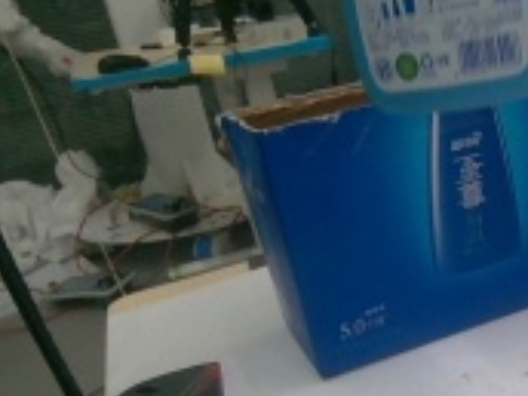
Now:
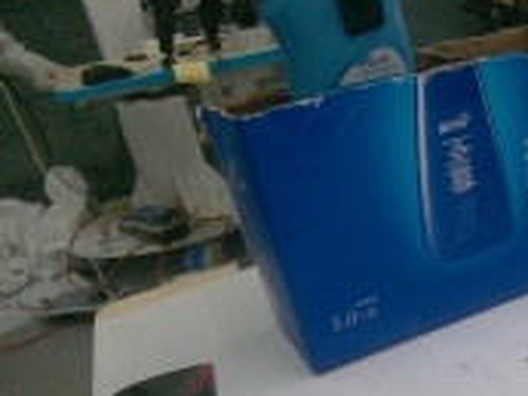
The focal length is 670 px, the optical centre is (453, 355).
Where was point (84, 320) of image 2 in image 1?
[92, 306]
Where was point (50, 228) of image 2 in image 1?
[60, 212]
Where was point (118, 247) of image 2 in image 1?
[126, 233]
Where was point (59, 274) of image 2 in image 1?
[67, 258]
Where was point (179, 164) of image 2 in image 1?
[190, 152]
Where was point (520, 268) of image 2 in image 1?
[525, 282]
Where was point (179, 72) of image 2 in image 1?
[194, 63]
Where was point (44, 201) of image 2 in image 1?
[55, 184]
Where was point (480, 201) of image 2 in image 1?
[488, 216]
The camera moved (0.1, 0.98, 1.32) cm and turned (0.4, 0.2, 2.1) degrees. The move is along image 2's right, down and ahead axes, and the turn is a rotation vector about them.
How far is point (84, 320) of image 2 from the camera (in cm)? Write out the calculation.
Same point in image 1: (92, 306)
Lens distortion: small
Without the rotation = (92, 306) rotated by (-0.4, -0.2, -2.1) degrees = (88, 324)
Disparity in x = 88 - 84 = 4 px, too small to triangulate
Depth by eye ≈ 324.3 cm
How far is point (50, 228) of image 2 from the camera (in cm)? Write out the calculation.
Same point in image 1: (60, 212)
Lens distortion: small
Without the rotation = (60, 212) rotated by (-0.4, -0.2, -2.1) degrees = (53, 231)
Disparity in x = 53 - 50 = 3 px, too small to triangulate
Depth by eye ≈ 345.4 cm
